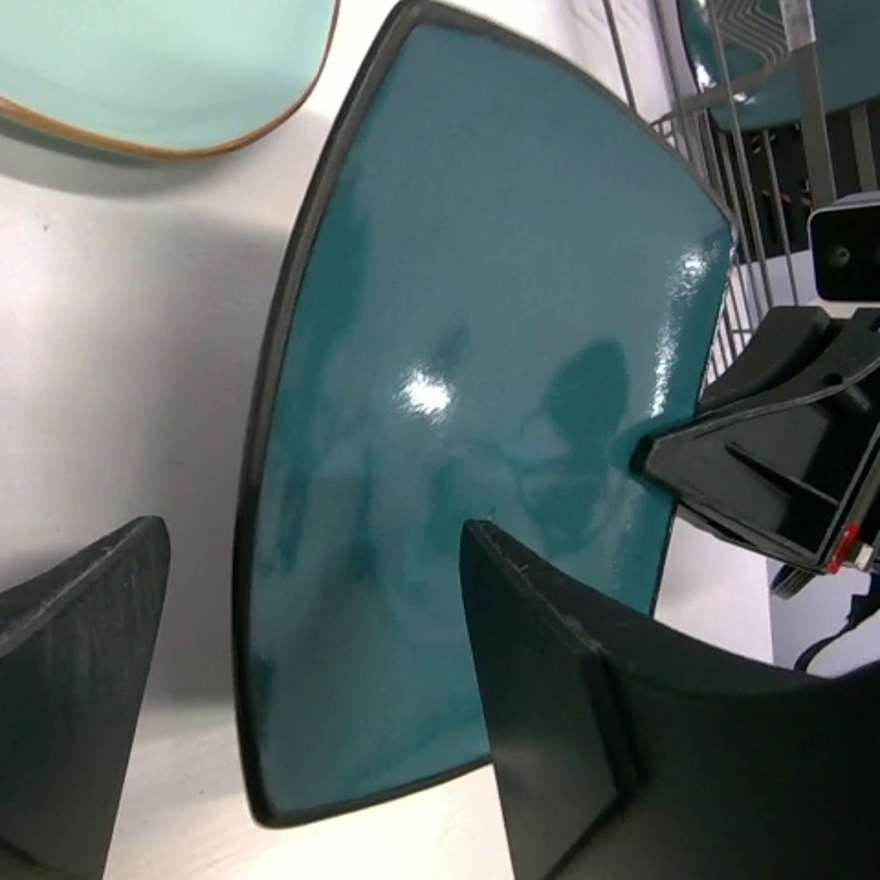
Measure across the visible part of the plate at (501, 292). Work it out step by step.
Physical span ≈ 17.8 cm
Edge pixels: (386, 798), (553, 54)
Span in the image = √((553 − 386)² + (798 − 54)²) = 763 px
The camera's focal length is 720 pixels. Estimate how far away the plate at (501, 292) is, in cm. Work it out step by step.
Distance from the camera = focal length × physical span / span in the image = 720 × 17.8 / 763 = 16.8 cm
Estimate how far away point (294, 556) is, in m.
0.143
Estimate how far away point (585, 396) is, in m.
0.206
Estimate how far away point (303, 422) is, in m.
0.138
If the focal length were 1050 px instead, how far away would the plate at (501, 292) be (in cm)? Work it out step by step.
Distance from the camera = focal length × physical span / span in the image = 1050 × 17.8 / 763 = 24.5 cm
